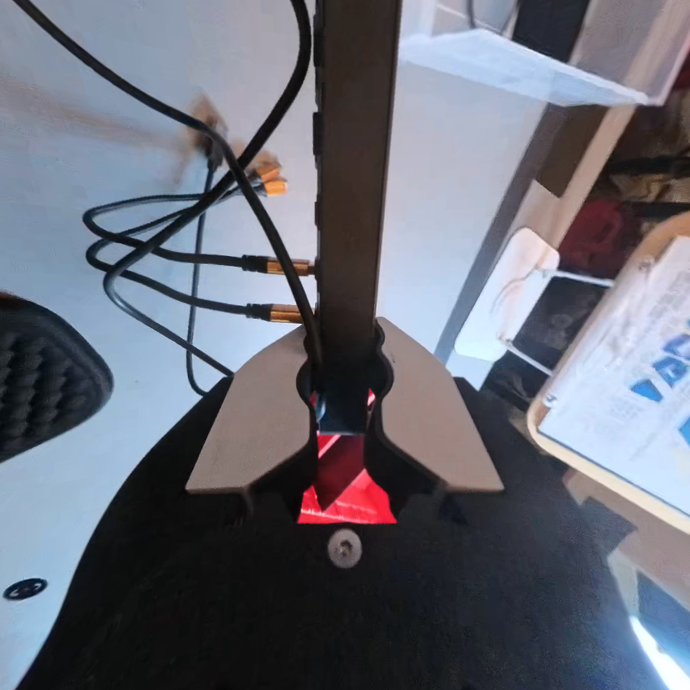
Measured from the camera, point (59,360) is 23.4 centimetres away.
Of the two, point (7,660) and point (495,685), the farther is point (7,660).
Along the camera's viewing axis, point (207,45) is 20.5 centimetres out.
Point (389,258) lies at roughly 36.1 centimetres from the camera.
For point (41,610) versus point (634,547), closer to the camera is point (41,610).
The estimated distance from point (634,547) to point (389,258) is 337.5 centimetres.
